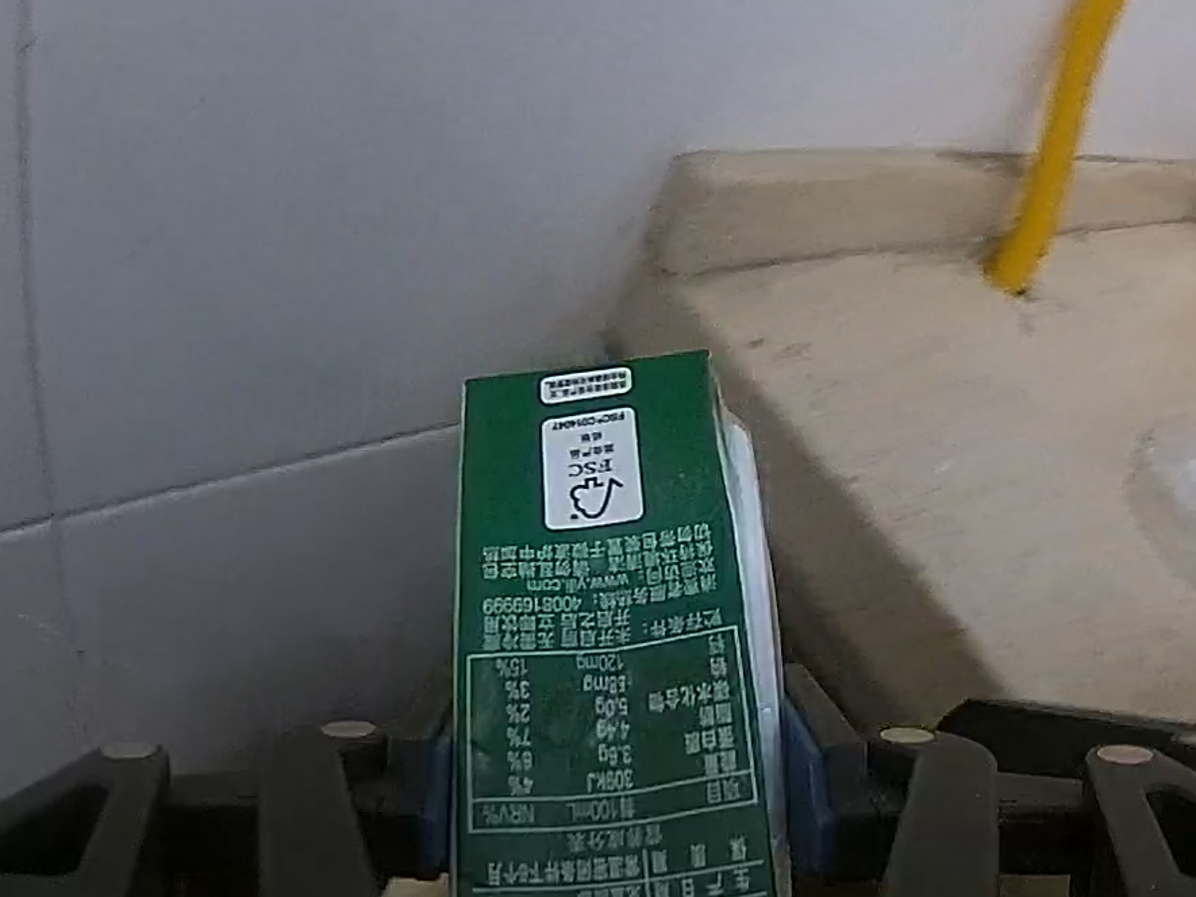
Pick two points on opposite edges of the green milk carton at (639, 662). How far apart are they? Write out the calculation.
Actual size ≈ 4.2 cm
Edge pixels: (455, 668), (780, 658)
Size in pixels = sqrt((780 - 455)^2 + (668 - 658)^2) = 325 px
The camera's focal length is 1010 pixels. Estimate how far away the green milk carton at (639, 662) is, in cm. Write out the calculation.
Depth = focal length * actual size / size in pixels = 1010 * 4.2 / 325 = 13.1 cm
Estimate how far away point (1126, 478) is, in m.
0.363
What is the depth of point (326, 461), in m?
0.340
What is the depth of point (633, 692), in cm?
12.4
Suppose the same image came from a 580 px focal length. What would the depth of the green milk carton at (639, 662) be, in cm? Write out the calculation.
Depth = focal length * actual size / size in pixels = 580 * 4.2 / 325 = 7.5 cm
